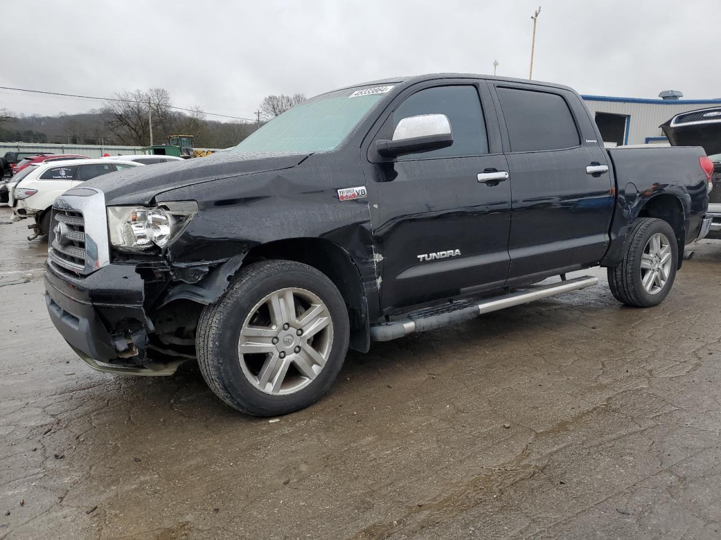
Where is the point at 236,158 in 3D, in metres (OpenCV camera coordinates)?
(-0.70, -0.63, 3.12)

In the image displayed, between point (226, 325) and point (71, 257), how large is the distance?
39.6 inches

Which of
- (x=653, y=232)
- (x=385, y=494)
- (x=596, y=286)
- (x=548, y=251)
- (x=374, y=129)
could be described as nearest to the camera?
(x=385, y=494)

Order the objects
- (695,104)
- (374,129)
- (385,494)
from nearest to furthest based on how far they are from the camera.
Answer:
(385,494), (374,129), (695,104)

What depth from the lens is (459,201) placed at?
3.60 metres

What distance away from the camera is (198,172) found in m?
2.88

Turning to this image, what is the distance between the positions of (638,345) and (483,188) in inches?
71.0

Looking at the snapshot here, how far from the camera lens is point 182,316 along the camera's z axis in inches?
118

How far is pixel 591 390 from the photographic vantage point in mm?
3393

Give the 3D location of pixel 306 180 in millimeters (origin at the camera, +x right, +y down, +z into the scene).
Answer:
(-300, -502, 3072)

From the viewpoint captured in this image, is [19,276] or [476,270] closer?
[476,270]

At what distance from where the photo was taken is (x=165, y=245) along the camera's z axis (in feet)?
8.75

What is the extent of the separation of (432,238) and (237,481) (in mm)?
1841

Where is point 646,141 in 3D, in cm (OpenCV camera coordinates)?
(1429, -642, 2744)

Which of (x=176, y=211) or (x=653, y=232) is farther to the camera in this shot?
(x=653, y=232)

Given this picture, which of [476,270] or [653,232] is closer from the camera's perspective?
[476,270]

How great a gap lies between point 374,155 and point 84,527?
2.37m

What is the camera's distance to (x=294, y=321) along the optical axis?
3.03 m

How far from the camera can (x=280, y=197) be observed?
297 cm

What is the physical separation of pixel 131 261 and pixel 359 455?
1.48m

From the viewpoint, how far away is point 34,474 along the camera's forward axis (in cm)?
258

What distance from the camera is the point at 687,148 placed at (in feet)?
17.3

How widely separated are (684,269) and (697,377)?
14.3 ft
